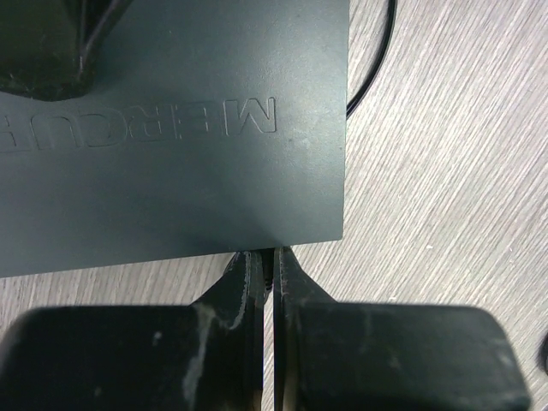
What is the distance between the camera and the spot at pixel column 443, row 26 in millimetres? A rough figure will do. 130 millimeters
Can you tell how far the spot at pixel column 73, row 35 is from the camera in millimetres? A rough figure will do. 71 millimeters
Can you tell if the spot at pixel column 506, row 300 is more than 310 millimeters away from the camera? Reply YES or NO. NO
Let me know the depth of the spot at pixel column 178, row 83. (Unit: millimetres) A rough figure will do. 101 millimeters
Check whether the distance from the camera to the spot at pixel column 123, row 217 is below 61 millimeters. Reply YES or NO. NO
